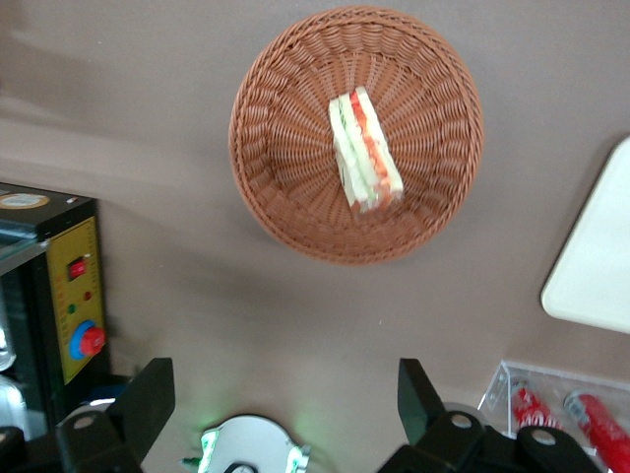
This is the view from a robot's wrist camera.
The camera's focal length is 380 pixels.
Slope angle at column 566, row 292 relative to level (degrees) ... 1
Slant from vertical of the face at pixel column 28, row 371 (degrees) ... 73
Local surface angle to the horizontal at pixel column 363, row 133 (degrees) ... 51
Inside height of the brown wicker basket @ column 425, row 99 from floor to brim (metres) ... 0.044
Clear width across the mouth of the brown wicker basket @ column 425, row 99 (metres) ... 0.274
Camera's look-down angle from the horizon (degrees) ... 68
